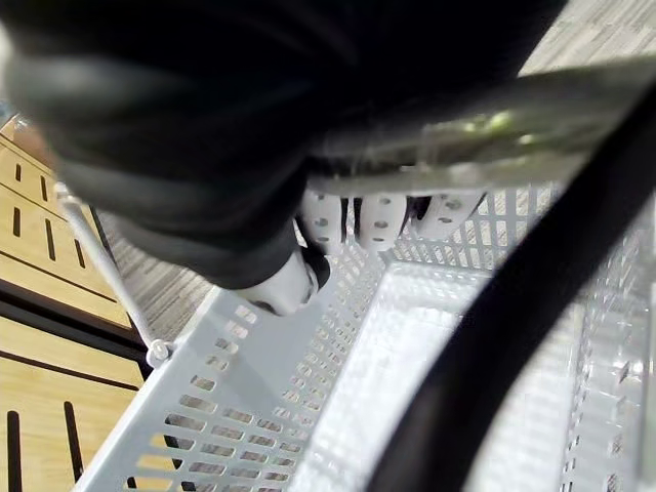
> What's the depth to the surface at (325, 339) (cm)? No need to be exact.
Close to 30 cm.
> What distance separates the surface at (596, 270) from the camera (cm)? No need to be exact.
Roughly 7 cm from the viewpoint.
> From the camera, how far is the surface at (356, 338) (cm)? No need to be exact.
Its depth is about 35 cm.
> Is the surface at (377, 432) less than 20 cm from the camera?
No.
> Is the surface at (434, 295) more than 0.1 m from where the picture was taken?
Yes.
